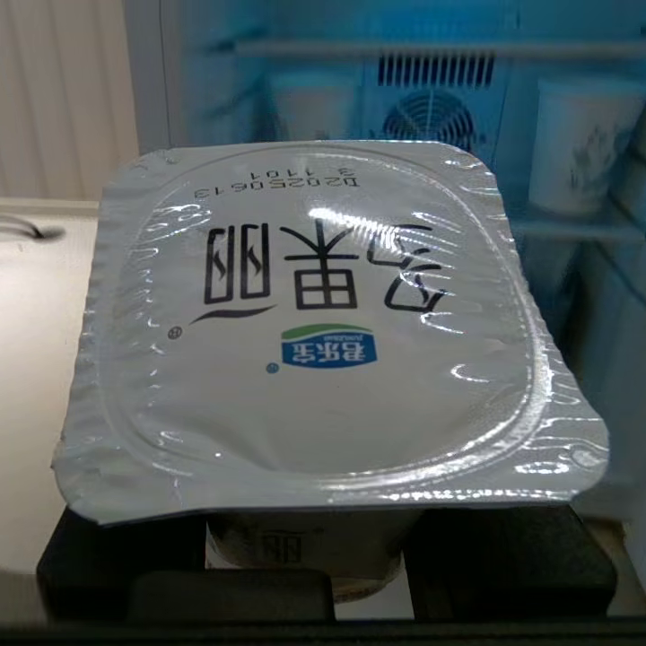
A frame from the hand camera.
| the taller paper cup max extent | 3.8 inches |
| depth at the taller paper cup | 16.1 inches |
